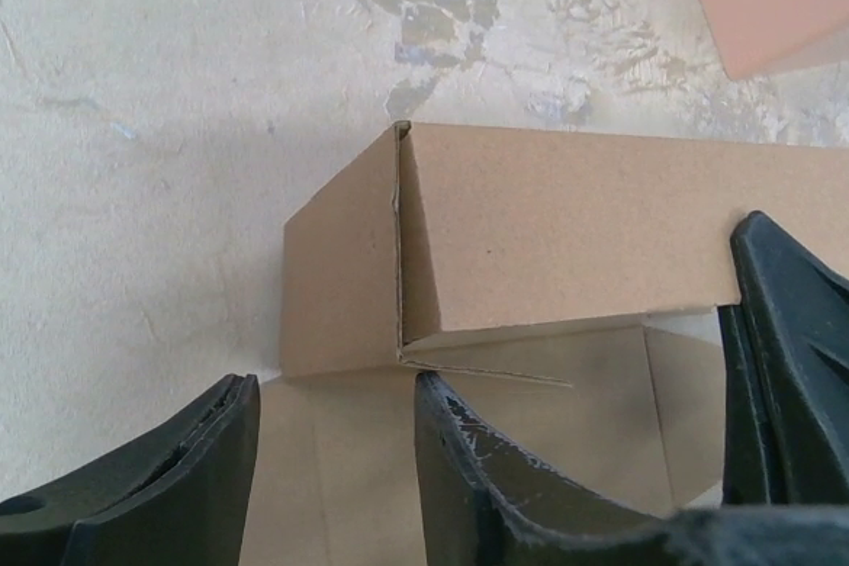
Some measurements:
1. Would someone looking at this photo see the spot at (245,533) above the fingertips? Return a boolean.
false
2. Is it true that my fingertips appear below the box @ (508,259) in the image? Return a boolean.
true
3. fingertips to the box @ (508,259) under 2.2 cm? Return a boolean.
false
